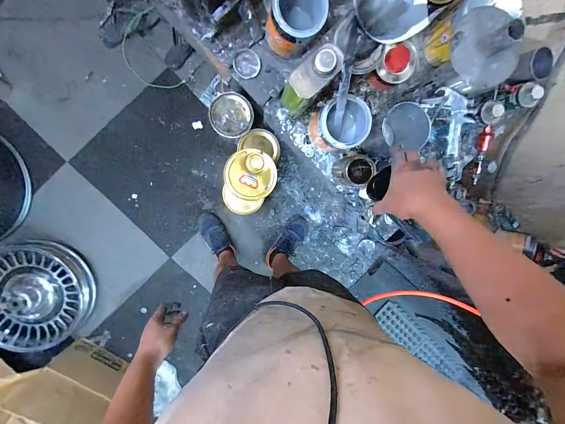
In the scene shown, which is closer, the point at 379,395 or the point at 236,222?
the point at 379,395

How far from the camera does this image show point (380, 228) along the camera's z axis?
121.4 centimetres

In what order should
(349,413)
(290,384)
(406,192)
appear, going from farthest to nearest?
1. (406,192)
2. (290,384)
3. (349,413)

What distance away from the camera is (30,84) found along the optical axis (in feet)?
3.45

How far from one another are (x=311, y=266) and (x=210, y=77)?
0.98 metres

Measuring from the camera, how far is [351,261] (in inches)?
50.25

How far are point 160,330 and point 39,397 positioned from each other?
0.86 metres

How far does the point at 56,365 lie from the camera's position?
101.4cm

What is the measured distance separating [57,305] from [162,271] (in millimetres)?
410

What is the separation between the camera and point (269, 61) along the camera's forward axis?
2.026 ft

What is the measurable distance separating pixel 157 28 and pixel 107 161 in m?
0.60

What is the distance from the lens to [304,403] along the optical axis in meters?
0.22

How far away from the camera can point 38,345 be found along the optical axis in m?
1.07

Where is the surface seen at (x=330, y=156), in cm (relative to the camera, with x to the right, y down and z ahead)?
(12.3, -14.3, 67.0)

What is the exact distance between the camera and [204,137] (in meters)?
1.15

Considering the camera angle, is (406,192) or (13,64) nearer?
(406,192)

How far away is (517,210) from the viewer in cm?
99.3

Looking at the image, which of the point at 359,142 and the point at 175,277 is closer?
the point at 359,142

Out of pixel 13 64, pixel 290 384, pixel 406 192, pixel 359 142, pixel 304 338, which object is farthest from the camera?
pixel 13 64

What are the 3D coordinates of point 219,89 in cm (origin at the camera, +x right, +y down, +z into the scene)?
(-27.8, -54.1, 114.3)

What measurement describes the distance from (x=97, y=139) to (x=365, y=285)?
1.38 metres

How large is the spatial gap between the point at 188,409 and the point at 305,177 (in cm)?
105.9

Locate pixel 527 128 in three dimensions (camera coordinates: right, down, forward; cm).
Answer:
(64.7, -22.0, 68.4)
